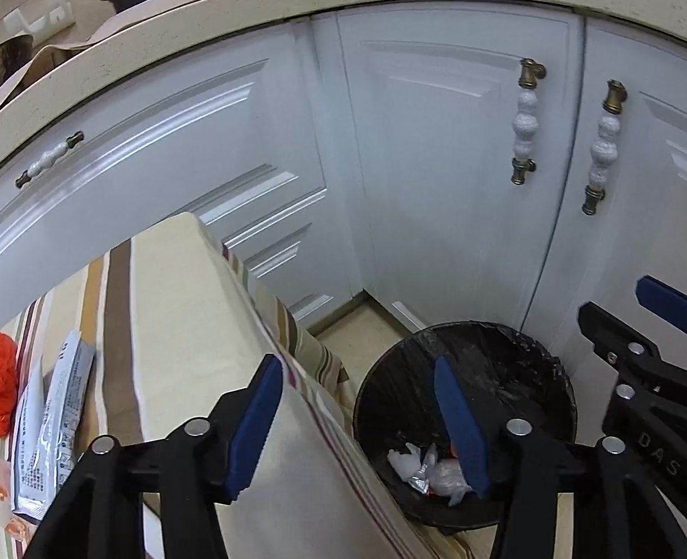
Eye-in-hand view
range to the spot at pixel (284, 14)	36.5cm.
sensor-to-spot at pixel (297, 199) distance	59.2cm.
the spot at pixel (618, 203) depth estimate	21.4cm.
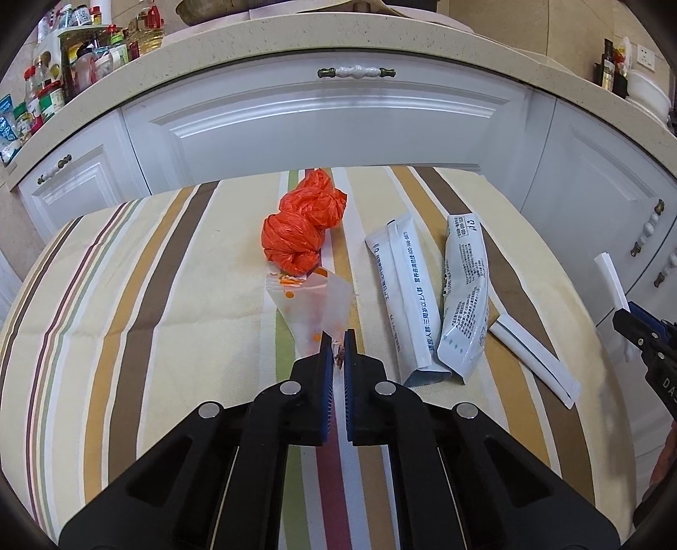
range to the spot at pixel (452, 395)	12.7cm.
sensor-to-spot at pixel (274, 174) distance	30.9cm.
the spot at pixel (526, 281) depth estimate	18.0cm.
